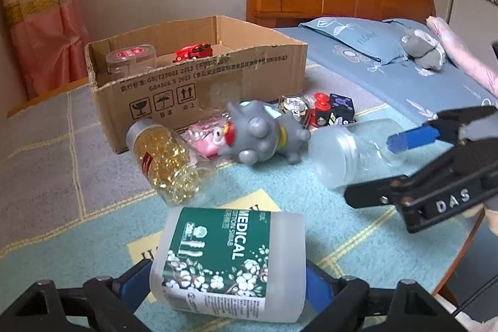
The vertical direction in the picture that takes the green MEDICAL label to the red-lidded jar is up.
Camera depth of the green MEDICAL label relative to the cardboard box near (x=201, y=81): closer.
the way the red-lidded jar has to move sideways to be horizontally centred in the shot: right.
In distance from the camera, the green MEDICAL label compared with the pink toy is closer.
Left/right direction to push the green MEDICAL label to the red-lidded jar: left.
Vertical direction in the photo, the red-lidded jar to the pink toy: down.
Horizontal move in the image needed to bring the red-lidded jar to the pink toy: right.
the depth move for the green MEDICAL label to reach the red-lidded jar, relative to the camera, is farther
